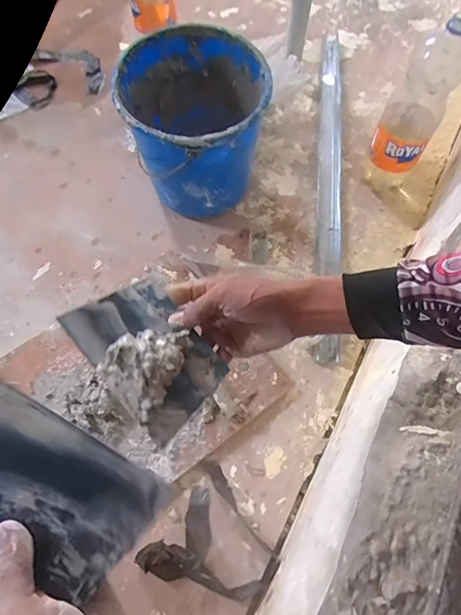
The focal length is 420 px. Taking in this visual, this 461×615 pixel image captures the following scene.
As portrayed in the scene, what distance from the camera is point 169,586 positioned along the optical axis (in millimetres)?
644

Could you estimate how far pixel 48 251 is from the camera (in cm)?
86.5

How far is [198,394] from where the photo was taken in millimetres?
393

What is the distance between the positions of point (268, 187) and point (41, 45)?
30.03 inches

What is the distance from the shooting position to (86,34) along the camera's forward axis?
1134 millimetres

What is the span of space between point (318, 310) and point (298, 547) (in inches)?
15.08

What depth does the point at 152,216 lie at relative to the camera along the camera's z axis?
89.3 centimetres

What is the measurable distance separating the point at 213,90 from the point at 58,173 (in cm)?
39.2

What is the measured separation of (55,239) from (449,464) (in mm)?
796

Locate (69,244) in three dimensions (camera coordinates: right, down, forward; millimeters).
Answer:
(-333, -129, 870)

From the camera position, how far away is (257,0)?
45.56 inches

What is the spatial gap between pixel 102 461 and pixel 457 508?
0.361 metres

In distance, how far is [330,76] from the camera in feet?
3.412

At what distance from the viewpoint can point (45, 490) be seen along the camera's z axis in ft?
0.951

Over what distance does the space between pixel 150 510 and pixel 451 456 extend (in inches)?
13.52

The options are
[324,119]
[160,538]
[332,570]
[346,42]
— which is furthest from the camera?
[346,42]

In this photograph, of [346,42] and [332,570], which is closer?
[332,570]

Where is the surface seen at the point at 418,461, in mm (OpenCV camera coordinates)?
(207, 169, 464)

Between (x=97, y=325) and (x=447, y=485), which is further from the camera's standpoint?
(x=447, y=485)

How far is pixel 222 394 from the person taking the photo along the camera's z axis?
71.6 cm

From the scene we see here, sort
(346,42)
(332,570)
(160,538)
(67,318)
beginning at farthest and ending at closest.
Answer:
(346,42)
(160,538)
(332,570)
(67,318)

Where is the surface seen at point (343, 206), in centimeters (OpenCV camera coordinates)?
(24.2, -21.6, 90.2)

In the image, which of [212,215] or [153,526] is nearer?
[153,526]
